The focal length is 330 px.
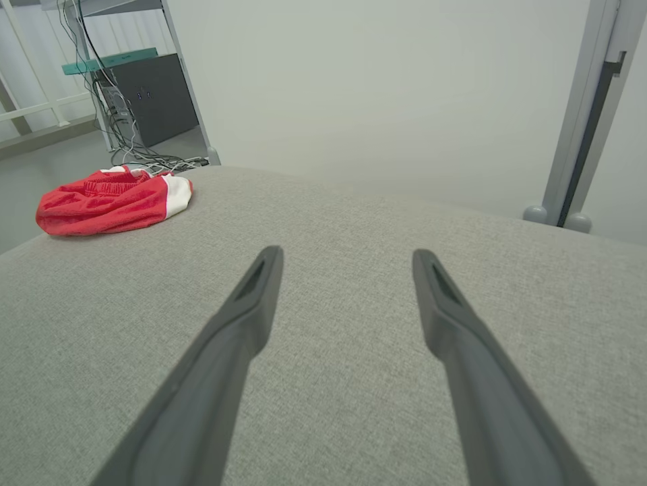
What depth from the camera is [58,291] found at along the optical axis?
0.34 m

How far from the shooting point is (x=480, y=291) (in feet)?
0.83

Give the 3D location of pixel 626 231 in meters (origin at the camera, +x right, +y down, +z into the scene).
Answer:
(0.508, -0.018, 0.501)

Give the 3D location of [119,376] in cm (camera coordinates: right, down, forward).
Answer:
(-14.5, 9.5, 24.3)

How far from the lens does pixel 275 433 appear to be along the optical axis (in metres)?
0.19

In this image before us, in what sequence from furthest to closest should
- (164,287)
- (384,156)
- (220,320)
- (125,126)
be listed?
(125,126)
(384,156)
(164,287)
(220,320)

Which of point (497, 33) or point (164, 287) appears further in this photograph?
point (497, 33)

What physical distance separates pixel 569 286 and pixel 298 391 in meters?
0.22

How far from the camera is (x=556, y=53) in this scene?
445 mm

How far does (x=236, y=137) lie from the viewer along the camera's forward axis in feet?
3.33

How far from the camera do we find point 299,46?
0.71 metres

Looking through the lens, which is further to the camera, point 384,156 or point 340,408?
point 384,156

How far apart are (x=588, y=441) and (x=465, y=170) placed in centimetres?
54.7

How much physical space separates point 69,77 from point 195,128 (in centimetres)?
125.3

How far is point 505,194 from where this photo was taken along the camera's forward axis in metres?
0.60

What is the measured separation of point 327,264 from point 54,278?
292mm

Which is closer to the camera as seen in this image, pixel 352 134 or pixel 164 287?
pixel 164 287

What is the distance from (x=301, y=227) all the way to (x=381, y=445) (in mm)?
242

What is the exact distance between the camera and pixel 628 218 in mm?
489

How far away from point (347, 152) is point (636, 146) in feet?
1.76

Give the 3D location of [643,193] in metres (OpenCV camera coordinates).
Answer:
(0.500, -0.078, 0.461)

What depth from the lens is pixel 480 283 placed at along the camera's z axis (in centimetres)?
26.1

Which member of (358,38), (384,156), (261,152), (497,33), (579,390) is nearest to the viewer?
(579,390)
